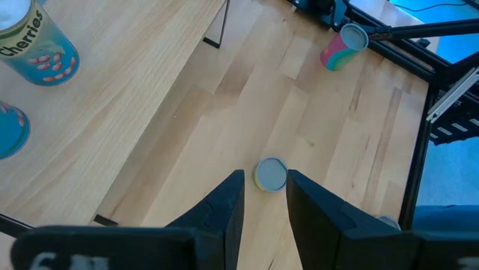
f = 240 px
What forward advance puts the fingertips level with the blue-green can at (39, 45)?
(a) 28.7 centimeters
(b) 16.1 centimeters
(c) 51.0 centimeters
b
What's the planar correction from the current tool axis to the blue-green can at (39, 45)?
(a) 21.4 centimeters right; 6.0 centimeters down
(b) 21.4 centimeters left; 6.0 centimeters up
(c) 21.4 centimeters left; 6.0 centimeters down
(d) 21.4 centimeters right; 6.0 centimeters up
b
